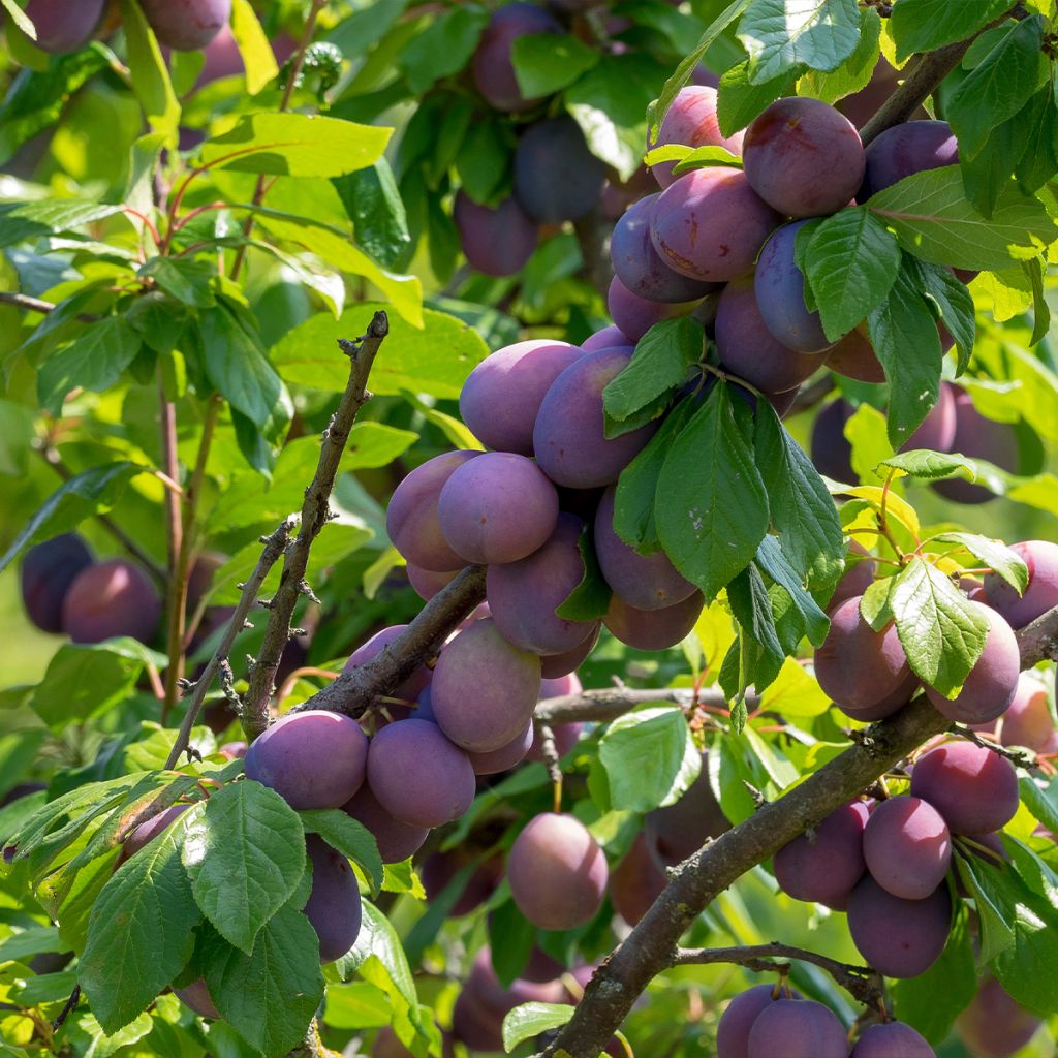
Q: Would the green leaf seen at <711, 494> go between two walls 0.023 meters apart? Yes or no?
A: no
Q: Would the dark red plum seen at <584, 426> go between two walls 0.09 meters apart? Yes or no?
A: yes
Q: Quick question, how long is the green leaf seen at <711, 494>?
A: about 0.068 meters
